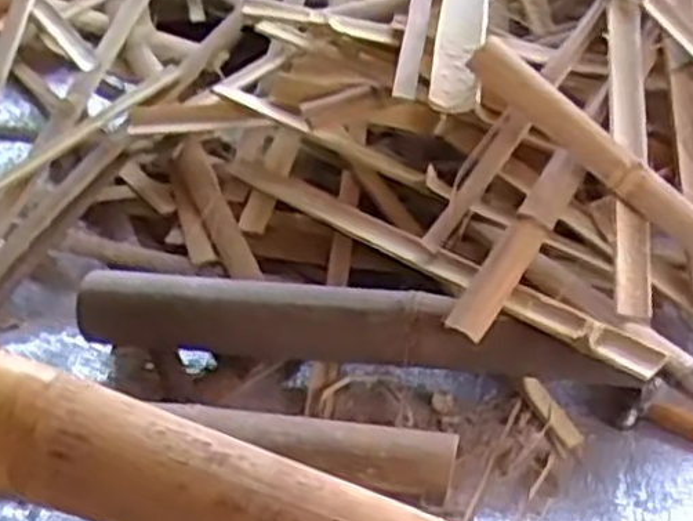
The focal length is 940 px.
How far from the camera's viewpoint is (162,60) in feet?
3.776

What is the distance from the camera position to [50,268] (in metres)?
1.007

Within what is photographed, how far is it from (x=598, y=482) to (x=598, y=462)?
2.3 cm

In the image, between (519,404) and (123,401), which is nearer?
(123,401)

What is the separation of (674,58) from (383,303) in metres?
0.394

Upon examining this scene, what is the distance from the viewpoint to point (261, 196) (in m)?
0.985

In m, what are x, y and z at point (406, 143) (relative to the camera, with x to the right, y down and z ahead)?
(0.067, -0.128, 1.033)

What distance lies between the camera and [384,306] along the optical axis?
2.771ft

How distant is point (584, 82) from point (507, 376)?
1.039 feet

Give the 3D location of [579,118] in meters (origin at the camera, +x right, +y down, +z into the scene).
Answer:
(0.214, -0.131, 0.857)

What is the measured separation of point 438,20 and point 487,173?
0.544ft

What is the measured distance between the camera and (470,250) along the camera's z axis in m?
0.927

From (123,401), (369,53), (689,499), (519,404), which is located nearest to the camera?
(123,401)

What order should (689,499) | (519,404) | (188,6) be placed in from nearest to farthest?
(689,499) → (519,404) → (188,6)

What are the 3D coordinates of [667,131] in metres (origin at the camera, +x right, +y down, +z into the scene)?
(0.336, -0.135, 0.965)

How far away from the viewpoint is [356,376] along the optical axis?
0.892m

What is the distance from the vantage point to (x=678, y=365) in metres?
0.751

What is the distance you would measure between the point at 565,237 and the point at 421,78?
22.6 centimetres

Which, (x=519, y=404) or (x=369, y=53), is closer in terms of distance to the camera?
(x=519, y=404)

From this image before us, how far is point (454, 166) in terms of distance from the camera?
3.526 feet

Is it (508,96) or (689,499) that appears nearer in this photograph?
(689,499)

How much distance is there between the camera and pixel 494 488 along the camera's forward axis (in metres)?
0.801

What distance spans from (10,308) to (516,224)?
518 mm
